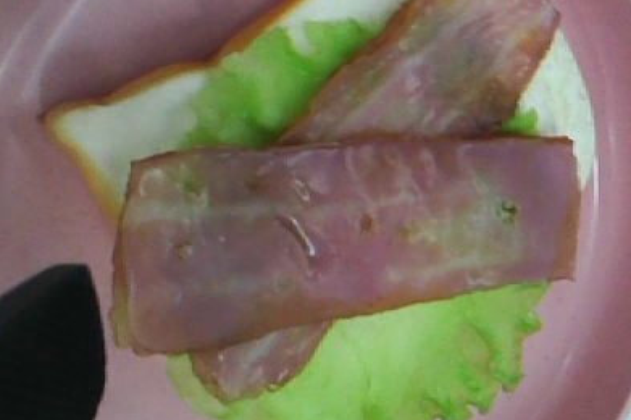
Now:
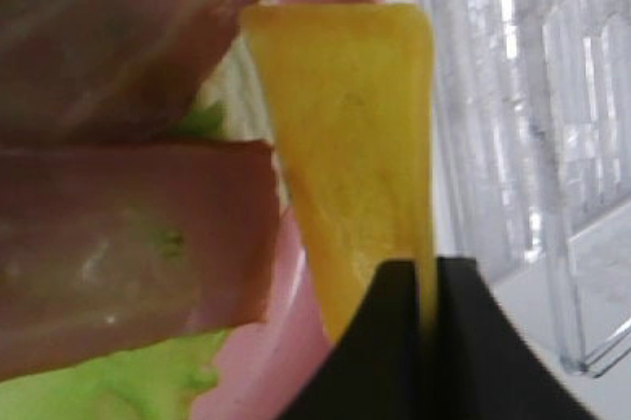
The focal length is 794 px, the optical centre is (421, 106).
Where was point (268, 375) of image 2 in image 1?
[570, 333]
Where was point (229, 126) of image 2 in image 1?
[541, 125]
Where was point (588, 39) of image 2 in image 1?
out of view
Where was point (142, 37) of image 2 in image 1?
[485, 62]
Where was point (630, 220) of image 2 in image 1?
out of view
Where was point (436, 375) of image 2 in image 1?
on the gripper
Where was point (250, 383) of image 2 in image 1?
[557, 338]
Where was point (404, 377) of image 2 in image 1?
on the gripper
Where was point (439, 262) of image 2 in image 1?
on the gripper
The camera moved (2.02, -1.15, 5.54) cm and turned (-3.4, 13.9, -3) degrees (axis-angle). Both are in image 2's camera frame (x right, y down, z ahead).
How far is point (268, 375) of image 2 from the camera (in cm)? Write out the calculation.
Same point in image 1: (570, 333)
Lens distortion: small
Without the rotation = (570, 333) rotated by (3.4, -13.9, 3) degrees = (364, 282)
Shift in x = 364 − 268 = 96 px
Pixels from centre = 364 − 421 = -57 px
Depth = (focal length × move right − pixels from centre × move ahead) / shift = (794 × 2.02 − (-57) × 5.54) / 96 = (1603.88 − (-315.78)) / 96 = 1919.66 / 96 = 20.0 cm
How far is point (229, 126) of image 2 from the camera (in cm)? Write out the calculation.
Same point in image 1: (541, 125)
Lens distortion: small
Without the rotation = (541, 125) rotated by (3.4, -13.9, 3) degrees = (347, 79)
Shift in x = 347 − 229 = 118 px
Pixels from centre = 347 − 421 = -74 px
Depth = (focal length × move right − pixels from centre × move ahead) / shift = (794 × 2.02 − (-74) × 5.54) / 118 = (1603.88 − (-409.96)) / 118 = 2013.84 / 118 = 17.1 cm
